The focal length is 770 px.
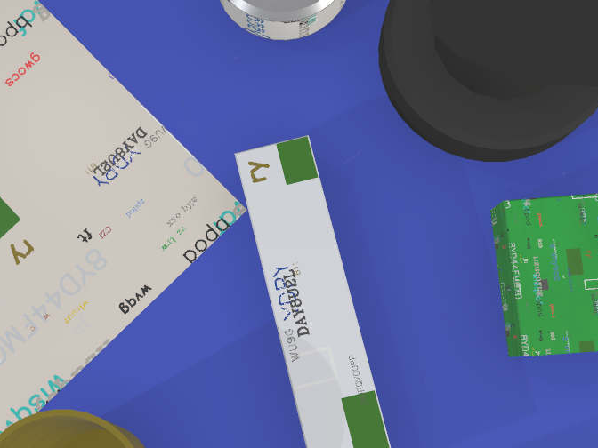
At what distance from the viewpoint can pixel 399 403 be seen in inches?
17.35

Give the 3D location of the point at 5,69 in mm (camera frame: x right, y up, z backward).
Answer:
(-184, 97, -474)

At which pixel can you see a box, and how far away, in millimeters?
(574, 274), 423 millimeters

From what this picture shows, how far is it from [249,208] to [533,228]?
15.6cm

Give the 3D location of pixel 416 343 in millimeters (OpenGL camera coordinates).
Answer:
(68, -69, -447)

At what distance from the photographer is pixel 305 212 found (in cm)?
42.2

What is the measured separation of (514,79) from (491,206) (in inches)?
3.34

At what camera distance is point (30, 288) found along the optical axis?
451mm

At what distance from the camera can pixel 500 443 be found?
0.437 m

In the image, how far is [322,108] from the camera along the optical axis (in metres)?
0.471

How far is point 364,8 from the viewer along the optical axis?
48.2 cm

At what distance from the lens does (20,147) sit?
18.33 inches

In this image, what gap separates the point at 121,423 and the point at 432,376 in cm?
18.0

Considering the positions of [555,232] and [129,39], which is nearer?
[555,232]

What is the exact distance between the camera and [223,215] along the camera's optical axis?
0.459m

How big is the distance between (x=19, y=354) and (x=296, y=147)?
0.202m
